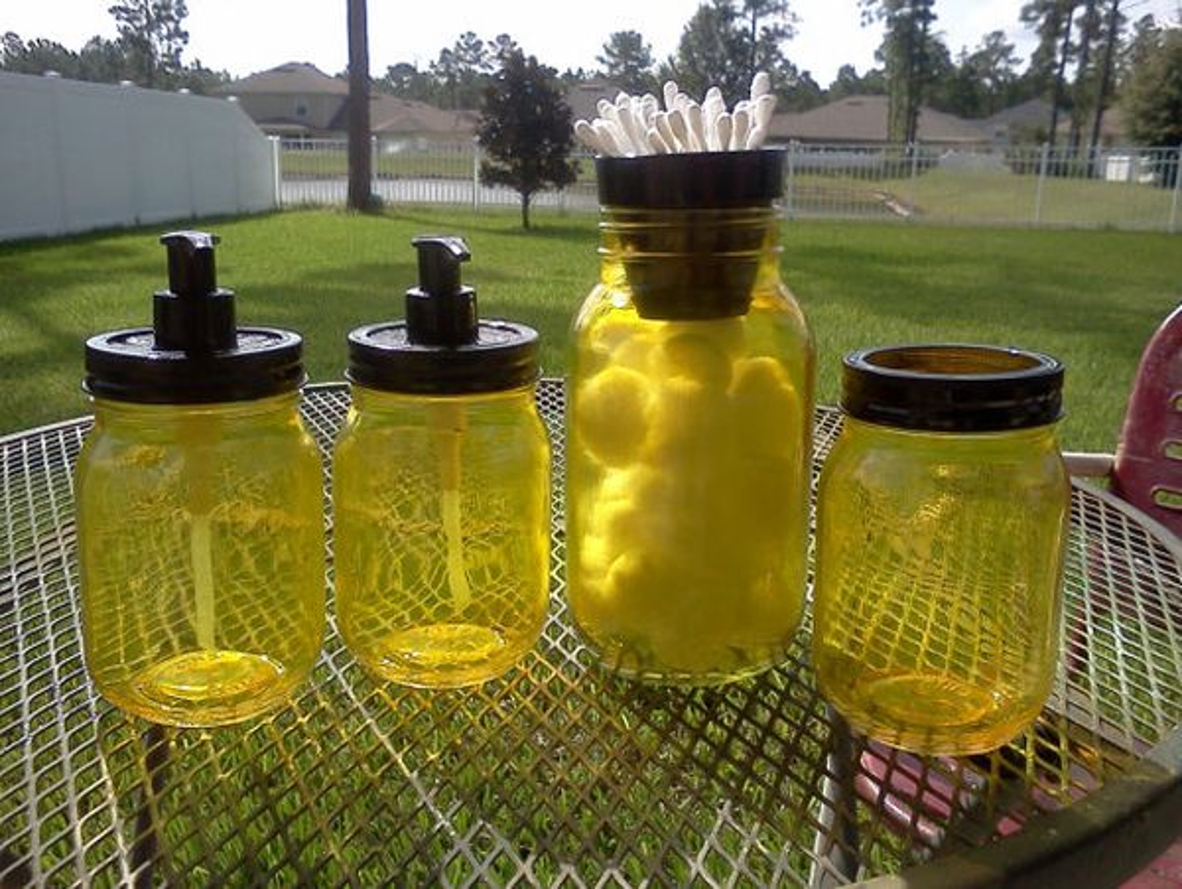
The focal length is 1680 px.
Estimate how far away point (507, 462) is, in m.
0.646
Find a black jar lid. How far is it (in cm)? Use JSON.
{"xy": [194, 341], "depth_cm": 56.1}
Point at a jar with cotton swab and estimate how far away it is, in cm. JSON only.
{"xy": [690, 403], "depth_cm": 60.3}
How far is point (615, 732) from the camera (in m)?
0.621
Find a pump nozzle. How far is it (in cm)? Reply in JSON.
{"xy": [194, 298], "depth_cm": 56.0}
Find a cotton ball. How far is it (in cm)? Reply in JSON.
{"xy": [613, 414], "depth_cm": 61.5}
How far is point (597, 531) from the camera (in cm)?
63.1
